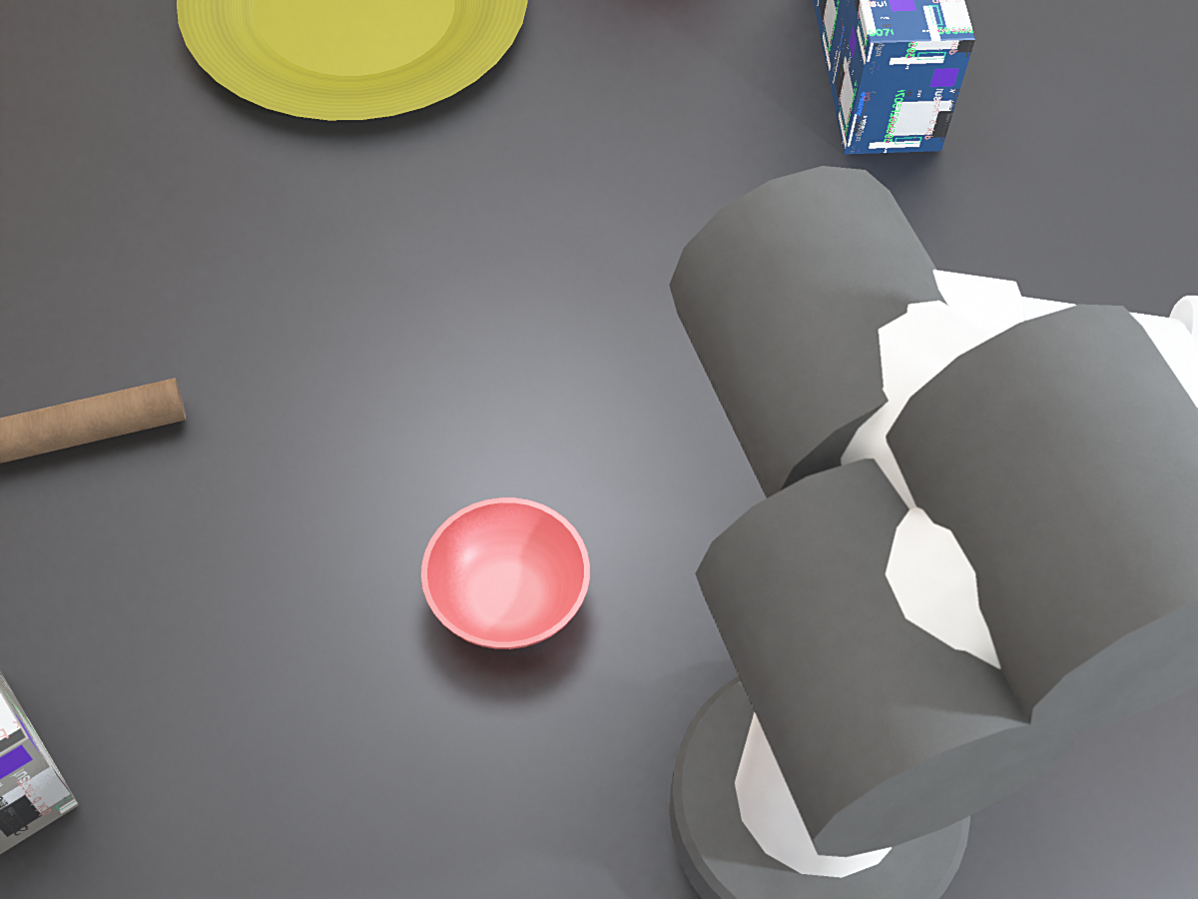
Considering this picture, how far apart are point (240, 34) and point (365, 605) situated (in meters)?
0.438

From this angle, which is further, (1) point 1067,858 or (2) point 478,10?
(2) point 478,10

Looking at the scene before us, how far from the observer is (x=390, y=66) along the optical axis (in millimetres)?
1052

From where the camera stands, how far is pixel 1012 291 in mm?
664

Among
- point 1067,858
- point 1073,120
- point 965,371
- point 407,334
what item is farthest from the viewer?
point 1073,120

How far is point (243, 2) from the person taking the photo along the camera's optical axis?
3.534 feet

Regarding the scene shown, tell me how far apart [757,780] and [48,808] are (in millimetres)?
345

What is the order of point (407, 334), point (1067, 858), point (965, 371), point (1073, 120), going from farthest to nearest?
1. point (1073, 120)
2. point (407, 334)
3. point (1067, 858)
4. point (965, 371)

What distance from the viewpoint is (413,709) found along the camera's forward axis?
812mm

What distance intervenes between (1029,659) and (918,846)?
0.233 m

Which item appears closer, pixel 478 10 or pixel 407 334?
pixel 407 334

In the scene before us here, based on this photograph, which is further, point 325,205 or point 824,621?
point 325,205

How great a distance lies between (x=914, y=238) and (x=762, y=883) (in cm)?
30.5

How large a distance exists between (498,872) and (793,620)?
10.11 inches

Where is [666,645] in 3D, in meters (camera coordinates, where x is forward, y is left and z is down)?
(0.835, -0.036, 0.104)

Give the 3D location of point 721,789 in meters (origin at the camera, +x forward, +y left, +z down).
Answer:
(0.757, -0.059, 0.164)

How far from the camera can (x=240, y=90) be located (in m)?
1.022

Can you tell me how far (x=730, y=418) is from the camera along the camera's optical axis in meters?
0.683

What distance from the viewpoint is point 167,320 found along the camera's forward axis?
94.0 centimetres

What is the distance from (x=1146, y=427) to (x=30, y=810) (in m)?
0.539

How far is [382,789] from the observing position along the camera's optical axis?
0.789 m

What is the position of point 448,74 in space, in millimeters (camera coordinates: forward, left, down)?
(1038, 99, -248)

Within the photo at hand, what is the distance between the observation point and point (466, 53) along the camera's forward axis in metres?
1.050
